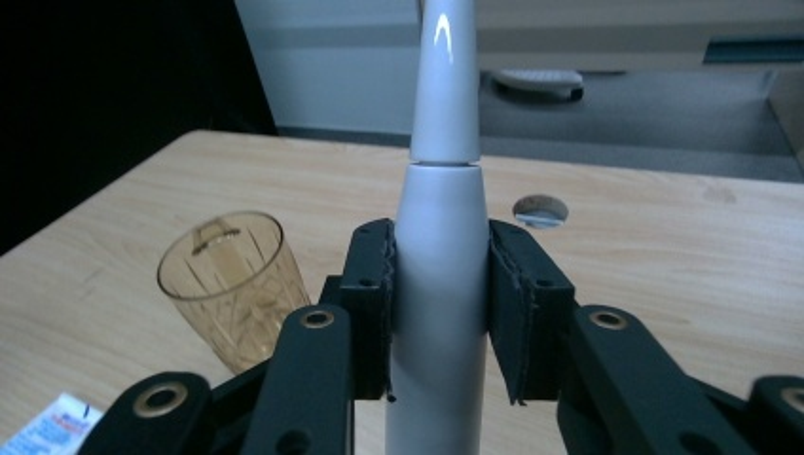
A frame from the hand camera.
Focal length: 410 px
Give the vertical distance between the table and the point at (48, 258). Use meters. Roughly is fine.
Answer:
0.00
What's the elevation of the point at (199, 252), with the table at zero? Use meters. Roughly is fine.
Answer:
0.08
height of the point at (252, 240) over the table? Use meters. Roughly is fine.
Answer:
0.08
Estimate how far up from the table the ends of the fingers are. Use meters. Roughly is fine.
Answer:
0.18
